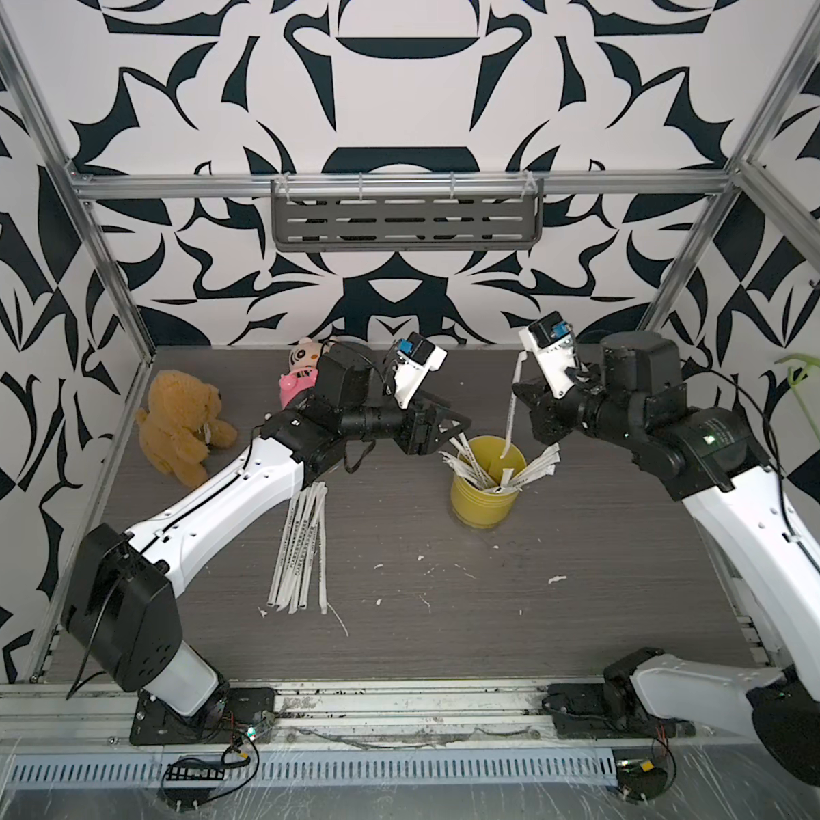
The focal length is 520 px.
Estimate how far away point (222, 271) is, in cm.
110.8
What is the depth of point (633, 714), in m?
0.67
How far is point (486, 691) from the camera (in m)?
0.79
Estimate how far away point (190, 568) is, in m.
0.47
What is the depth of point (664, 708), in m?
0.62
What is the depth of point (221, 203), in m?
0.99
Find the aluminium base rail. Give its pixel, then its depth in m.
(420, 713), 0.771 m
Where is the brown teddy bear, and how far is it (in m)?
(180, 423), 0.885 m
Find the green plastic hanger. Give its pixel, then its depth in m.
(795, 374), 0.802 m
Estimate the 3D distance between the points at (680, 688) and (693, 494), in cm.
27.2
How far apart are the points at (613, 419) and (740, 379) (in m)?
0.58
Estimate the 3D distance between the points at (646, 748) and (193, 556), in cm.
70.8
